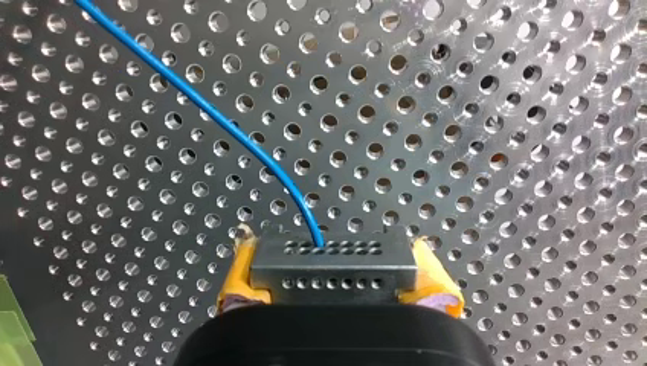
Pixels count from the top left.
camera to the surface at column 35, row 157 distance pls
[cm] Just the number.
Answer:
25.5
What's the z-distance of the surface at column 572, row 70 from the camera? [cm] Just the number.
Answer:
21.7
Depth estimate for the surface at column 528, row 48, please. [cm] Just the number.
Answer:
21.4
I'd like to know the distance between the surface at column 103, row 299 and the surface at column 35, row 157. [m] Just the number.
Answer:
0.095
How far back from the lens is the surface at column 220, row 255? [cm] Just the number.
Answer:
27.0
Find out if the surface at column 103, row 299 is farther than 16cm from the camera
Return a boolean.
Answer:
true
